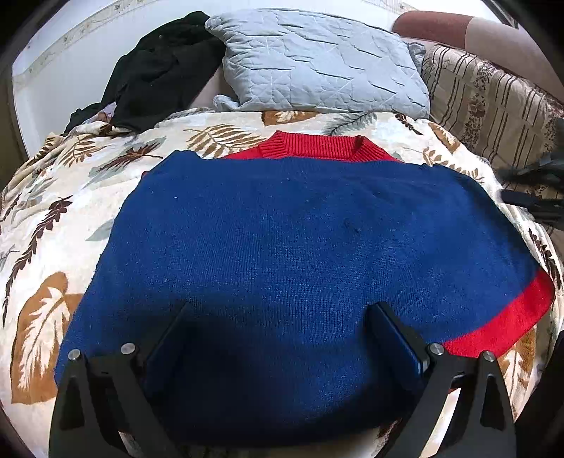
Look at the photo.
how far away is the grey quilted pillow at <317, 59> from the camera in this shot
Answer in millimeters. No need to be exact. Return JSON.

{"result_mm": 339}

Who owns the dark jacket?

The photo can't show who owns it.

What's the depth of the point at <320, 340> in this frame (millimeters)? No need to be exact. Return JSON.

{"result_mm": 93}

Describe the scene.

A blue garment with red trim lies on a bed or similar surface covered in leaf-patterned fabric. Behind it are a pale quilted item, a crumpled black cloth and some striped, patterned fabric. Dark gripper fingers reach in from the bottom edge.

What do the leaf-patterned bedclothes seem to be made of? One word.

Fabric

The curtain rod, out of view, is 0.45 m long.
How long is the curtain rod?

0.45 m

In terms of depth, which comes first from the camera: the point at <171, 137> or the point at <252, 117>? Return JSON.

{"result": "point at <171, 137>"}

